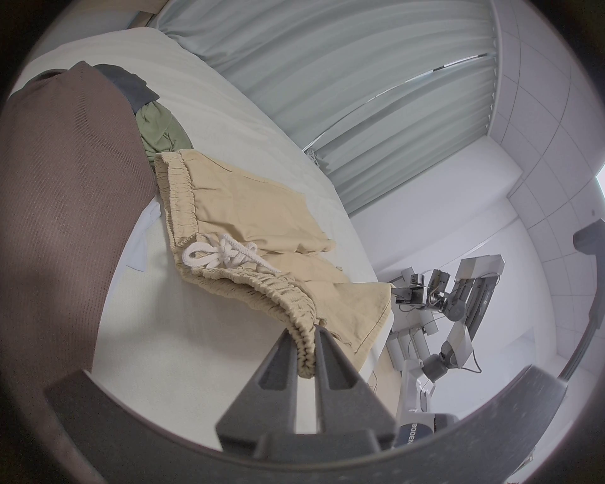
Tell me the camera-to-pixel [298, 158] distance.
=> Somewhere near 94.7cm.
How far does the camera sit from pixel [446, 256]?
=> About 206.0cm from the camera.
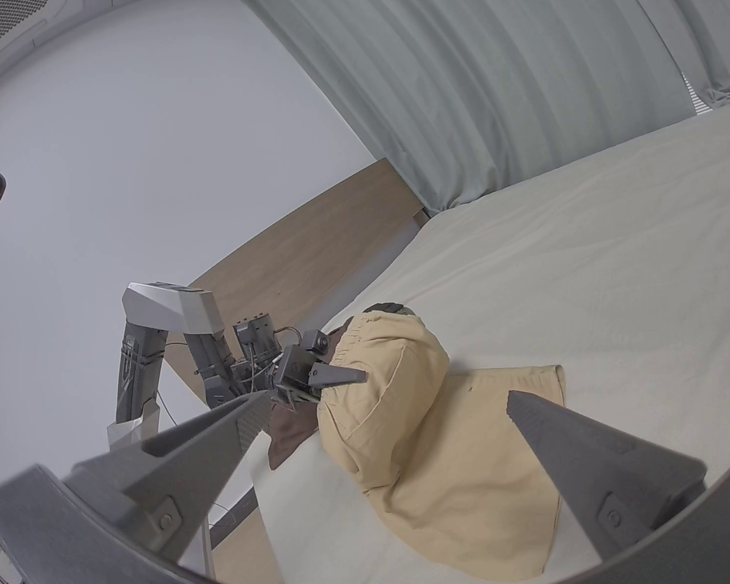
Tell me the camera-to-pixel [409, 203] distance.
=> Somewhere near 144.7cm.
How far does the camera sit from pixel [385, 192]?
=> About 138.0cm from the camera.
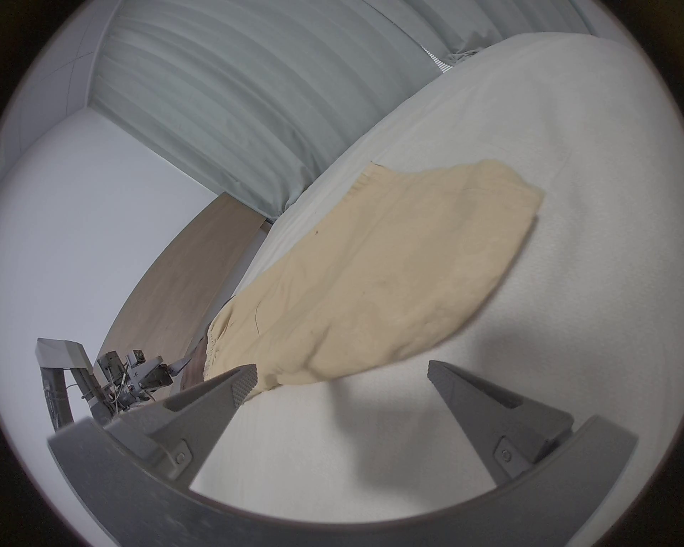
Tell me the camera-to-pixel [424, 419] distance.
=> Somewhere near 6.4cm.
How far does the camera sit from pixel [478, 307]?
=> About 7.3cm from the camera.
